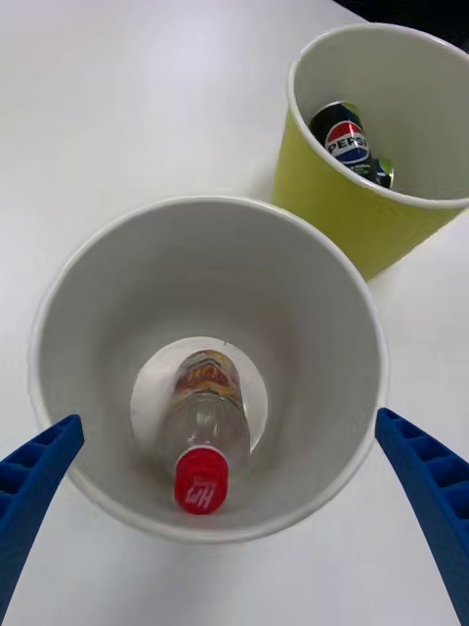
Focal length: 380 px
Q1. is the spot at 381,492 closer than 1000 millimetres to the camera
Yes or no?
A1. yes

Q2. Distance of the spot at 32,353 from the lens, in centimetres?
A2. 20.6 centimetres

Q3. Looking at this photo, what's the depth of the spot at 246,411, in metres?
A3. 0.402 metres

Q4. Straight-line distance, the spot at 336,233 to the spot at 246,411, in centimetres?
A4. 20.0 centimetres

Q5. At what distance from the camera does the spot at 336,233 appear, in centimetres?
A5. 35.7 centimetres

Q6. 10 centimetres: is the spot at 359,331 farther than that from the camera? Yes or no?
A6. yes

